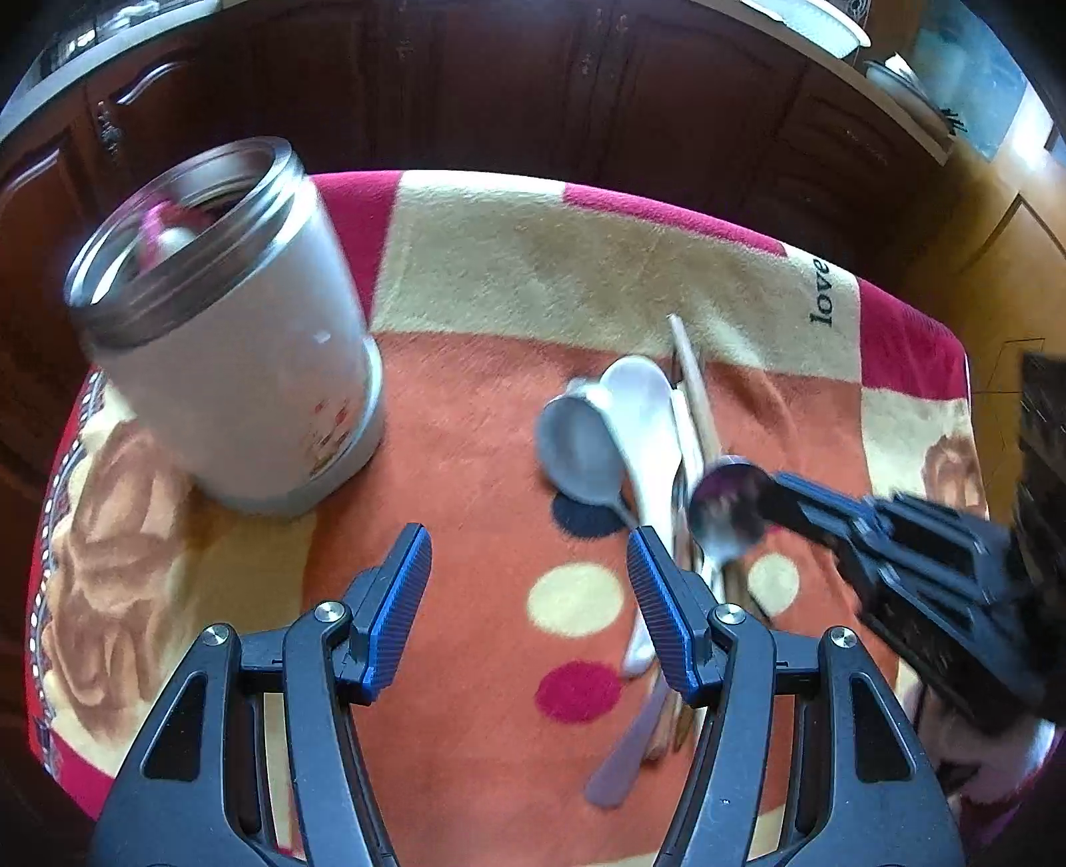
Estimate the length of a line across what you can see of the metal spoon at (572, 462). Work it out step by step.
Physical span ≈ 3.7 cm
Edge pixels: (543, 469), (619, 452)
Span in the image = √((619 - 543)² + (469 - 452)²) = 78 px
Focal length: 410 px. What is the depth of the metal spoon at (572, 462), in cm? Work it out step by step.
Depth = focal length × physical span / span in the image = 410 × 3.7 / 78 = 19.4 cm
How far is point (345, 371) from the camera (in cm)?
13.5
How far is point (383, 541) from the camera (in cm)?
16.3
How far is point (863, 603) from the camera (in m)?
0.09
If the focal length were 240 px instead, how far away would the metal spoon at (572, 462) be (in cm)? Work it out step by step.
Depth = focal length × physical span / span in the image = 240 × 3.7 / 78 = 11.4 cm
